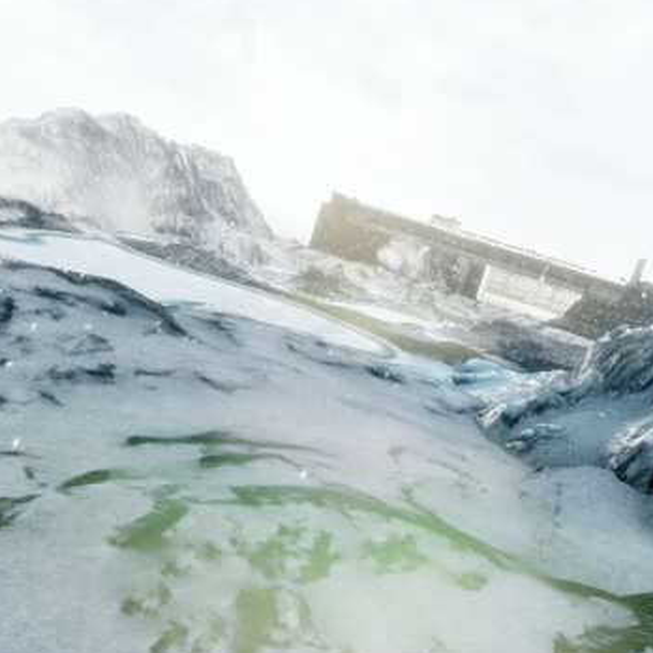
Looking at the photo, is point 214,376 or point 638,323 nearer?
point 214,376

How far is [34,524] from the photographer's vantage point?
527 cm

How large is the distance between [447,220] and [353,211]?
8349 mm

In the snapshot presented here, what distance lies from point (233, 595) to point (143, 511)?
1.45m

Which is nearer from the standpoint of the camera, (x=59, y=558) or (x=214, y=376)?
(x=59, y=558)

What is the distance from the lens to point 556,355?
91.3ft

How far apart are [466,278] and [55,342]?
38354mm

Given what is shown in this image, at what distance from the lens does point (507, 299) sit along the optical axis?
146 feet

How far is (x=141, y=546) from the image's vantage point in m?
5.19

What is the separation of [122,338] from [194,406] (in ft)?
9.31

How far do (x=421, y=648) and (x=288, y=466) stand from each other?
3318 millimetres

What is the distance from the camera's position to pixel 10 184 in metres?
29.7

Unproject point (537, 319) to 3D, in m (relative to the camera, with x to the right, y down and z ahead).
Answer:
(15.78, -0.42, 43.85)

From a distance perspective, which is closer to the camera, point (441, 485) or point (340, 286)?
point (441, 485)

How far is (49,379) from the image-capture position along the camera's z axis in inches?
351

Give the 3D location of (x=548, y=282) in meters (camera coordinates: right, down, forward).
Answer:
(16.52, -3.19, 43.76)

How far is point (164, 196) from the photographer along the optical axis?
120 feet

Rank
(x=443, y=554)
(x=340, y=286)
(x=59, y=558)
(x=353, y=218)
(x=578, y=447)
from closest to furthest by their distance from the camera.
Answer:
1. (x=59, y=558)
2. (x=443, y=554)
3. (x=578, y=447)
4. (x=340, y=286)
5. (x=353, y=218)

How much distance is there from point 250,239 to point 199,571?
3163 cm

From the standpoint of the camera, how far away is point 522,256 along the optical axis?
46470mm

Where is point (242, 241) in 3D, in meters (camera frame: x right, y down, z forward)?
(-4.66, -4.75, 35.31)

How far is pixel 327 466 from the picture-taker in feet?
26.7

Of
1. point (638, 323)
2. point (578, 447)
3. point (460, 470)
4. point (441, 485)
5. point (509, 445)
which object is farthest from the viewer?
point (638, 323)
